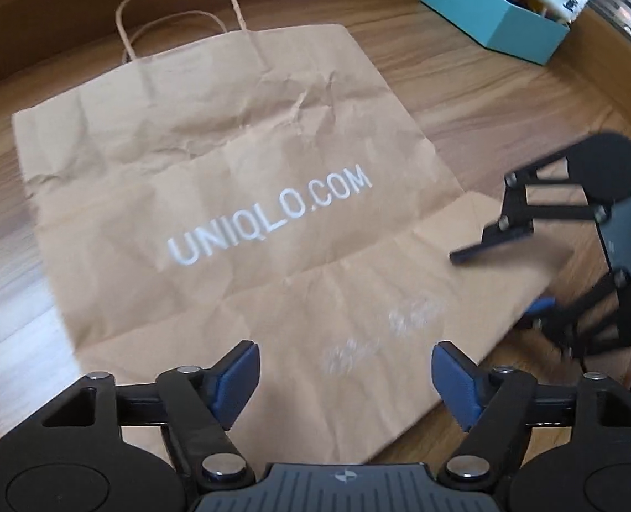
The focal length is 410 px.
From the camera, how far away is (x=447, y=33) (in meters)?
0.53

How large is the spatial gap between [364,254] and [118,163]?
0.19 meters

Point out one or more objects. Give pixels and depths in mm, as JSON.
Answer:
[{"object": "brown paper shopping bag", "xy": [248, 174], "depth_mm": 283}, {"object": "teal box", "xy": [496, 9], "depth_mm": 480}]

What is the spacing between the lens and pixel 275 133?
1.004 feet

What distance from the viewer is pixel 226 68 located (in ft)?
0.98

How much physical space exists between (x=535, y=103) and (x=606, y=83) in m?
0.28

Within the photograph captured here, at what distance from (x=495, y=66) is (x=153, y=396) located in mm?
611

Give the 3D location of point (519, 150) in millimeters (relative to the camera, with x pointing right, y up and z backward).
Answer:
(231, 120, -412)

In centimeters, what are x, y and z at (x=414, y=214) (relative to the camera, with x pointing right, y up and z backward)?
(7.7, 3.2, -31.0)

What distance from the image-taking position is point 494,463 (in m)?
0.06

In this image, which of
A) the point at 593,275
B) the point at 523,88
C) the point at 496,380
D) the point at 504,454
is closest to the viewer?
the point at 504,454

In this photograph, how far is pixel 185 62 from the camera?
0.935 ft

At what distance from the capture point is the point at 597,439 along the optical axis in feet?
0.19

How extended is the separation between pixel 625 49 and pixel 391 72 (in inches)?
20.72

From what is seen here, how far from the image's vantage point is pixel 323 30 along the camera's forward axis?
1.204ft

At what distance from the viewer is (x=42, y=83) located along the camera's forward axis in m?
0.28

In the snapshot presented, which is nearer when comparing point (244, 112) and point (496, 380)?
point (496, 380)

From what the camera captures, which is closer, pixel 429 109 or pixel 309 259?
pixel 309 259
